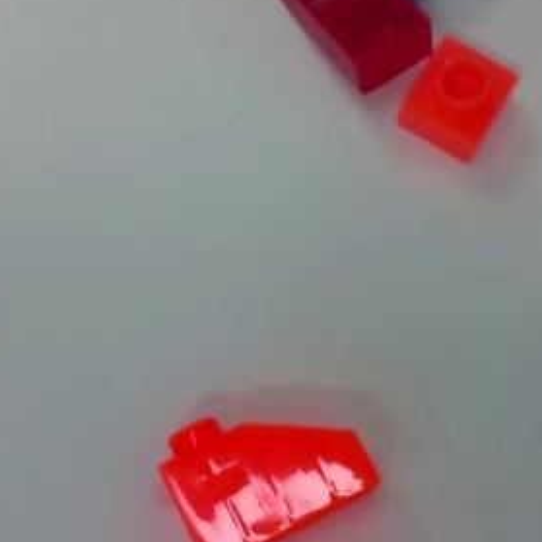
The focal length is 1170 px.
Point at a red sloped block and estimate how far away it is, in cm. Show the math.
Pixel: (267, 488)
Edges: (179, 510), (340, 429)
Apparent span = sqrt((340 - 179)^2 + (510 - 429)^2) = 180 px
Real span: about 3.0 cm
Distance = focal length * real span / apparent span = 1170 * 3.0 / 180 = 19.5 cm
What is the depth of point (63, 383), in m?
0.207
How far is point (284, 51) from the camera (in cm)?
21.9
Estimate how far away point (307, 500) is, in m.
0.193
